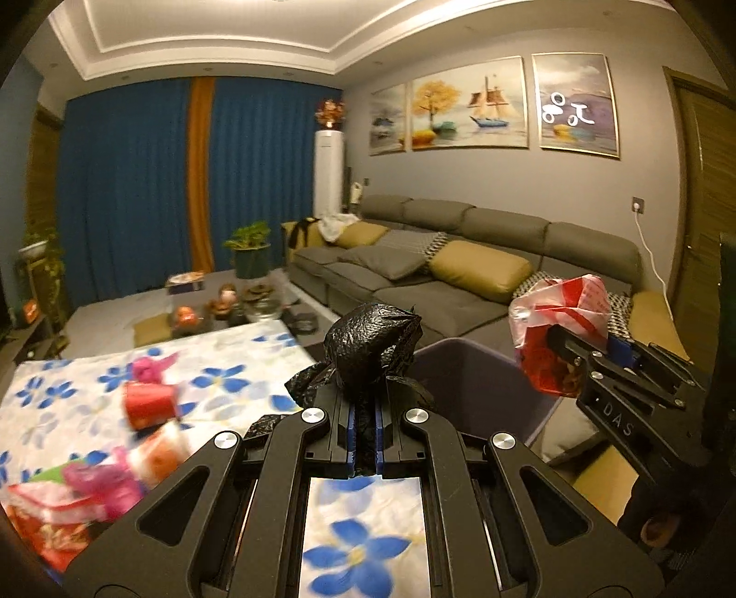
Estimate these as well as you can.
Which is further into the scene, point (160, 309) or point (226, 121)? I'd go with point (226, 121).
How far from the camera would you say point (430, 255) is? 1.93 m from the camera.
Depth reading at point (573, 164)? Depth: 1.33 m.
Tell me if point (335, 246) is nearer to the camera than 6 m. Yes.
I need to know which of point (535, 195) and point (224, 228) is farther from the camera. My answer is point (224, 228).
